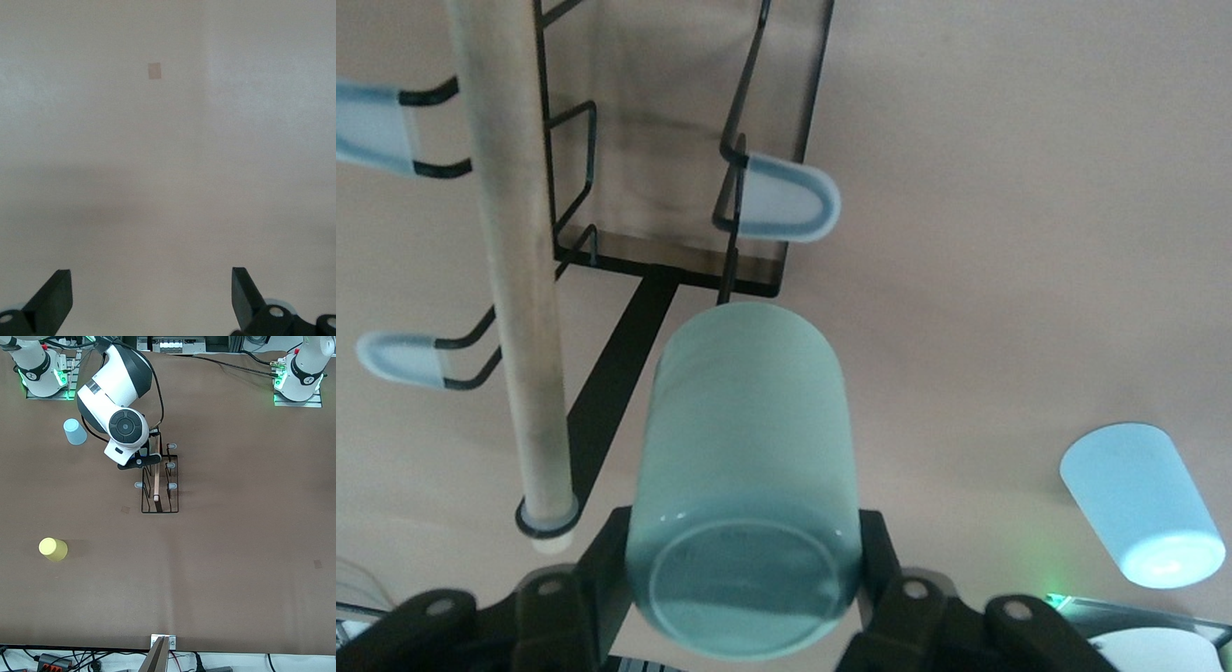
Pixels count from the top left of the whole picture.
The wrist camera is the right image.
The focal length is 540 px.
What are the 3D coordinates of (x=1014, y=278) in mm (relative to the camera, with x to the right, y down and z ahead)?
(130, -34, 309)

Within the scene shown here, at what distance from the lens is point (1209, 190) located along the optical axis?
27.4cm

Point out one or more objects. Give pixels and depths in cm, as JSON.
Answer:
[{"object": "mint green cup", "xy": [741, 484], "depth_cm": 11.8}]

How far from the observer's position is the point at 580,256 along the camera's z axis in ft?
1.02

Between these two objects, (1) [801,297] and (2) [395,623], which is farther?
(1) [801,297]

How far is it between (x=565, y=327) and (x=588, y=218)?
0.08 m

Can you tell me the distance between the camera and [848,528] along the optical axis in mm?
123

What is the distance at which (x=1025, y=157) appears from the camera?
270mm

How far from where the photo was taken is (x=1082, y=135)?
262 mm

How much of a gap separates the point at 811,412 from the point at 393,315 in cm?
32.7

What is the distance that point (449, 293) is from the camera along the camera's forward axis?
331 mm

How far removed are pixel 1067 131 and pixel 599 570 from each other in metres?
0.27

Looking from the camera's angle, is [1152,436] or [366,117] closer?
[366,117]

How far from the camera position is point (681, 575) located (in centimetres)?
12.2

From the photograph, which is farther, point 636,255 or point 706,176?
point 636,255

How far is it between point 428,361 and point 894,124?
0.722 ft

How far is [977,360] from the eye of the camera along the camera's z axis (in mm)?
344

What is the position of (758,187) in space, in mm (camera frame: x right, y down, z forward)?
(-7, -37, 131)
